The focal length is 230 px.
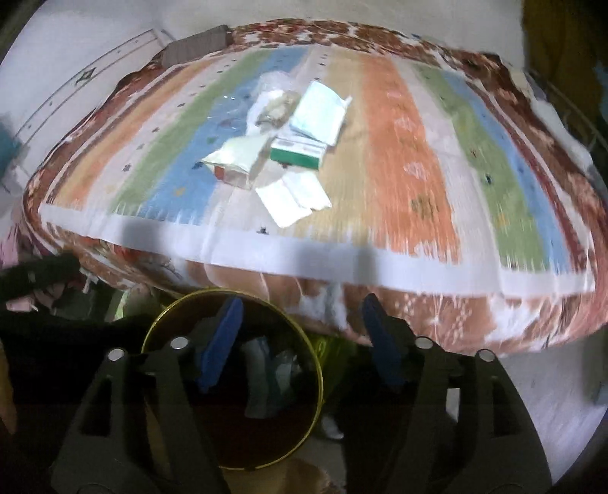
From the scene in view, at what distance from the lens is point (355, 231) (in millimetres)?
250

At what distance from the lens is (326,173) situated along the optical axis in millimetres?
299

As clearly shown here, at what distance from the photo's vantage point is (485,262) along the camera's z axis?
0.22m

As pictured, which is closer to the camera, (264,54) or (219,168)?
(219,168)

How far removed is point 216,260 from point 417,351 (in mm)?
229

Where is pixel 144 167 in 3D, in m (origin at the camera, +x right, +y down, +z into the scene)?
(-0.289, -0.135, 0.343)

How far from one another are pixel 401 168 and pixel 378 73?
418mm

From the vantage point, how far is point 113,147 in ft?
1.33

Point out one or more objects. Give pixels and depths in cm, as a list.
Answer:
- flat white wrapper (292, 196): 27.5 cm
- bin (319, 376): 23.0 cm
- pale blue-white pouch (319, 112): 28.7 cm
- brown floral blanket (437, 315): 22.6 cm
- striped bedspread (399, 160): 31.6 cm
- green-and-white carton (298, 152): 28.7 cm

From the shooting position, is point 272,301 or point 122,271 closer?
point 272,301

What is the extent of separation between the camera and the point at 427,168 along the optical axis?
1.009 ft

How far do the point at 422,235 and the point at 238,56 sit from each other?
90.6cm

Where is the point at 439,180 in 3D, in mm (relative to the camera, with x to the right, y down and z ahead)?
(203, -89, 294)

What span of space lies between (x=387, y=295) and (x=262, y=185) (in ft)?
0.65

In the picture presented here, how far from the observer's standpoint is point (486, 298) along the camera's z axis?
8.23 inches

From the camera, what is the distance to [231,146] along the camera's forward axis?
259 millimetres

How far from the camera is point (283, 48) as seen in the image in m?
0.67

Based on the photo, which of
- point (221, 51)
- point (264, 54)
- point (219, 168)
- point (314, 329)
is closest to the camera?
point (219, 168)
